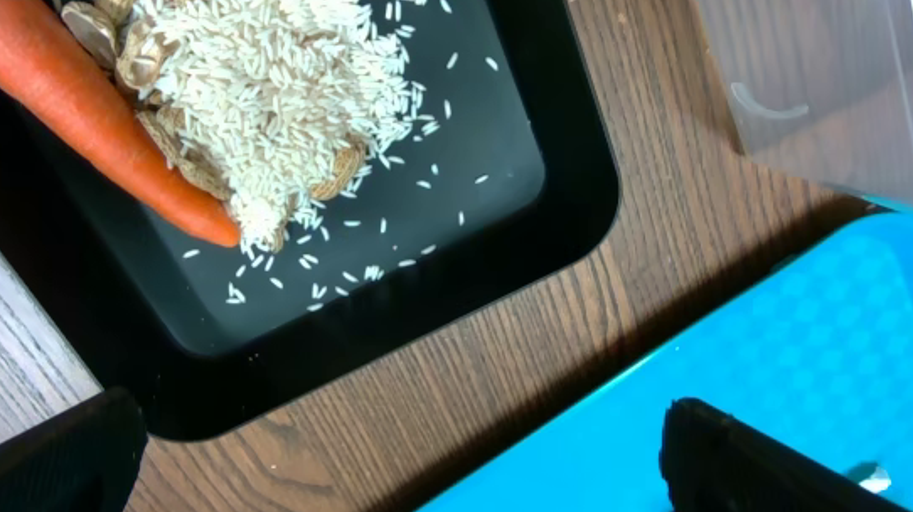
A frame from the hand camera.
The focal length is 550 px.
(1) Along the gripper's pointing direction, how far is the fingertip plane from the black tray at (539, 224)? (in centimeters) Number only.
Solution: 12.9
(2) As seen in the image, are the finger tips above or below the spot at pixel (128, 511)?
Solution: Above
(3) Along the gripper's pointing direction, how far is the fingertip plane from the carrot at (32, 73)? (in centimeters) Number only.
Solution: 9.2
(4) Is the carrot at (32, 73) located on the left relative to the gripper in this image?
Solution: Yes
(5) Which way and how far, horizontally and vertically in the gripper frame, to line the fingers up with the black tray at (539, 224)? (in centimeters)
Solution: 5.5 right / 2.5 down
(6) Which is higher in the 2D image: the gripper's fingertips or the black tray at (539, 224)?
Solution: The black tray at (539, 224)
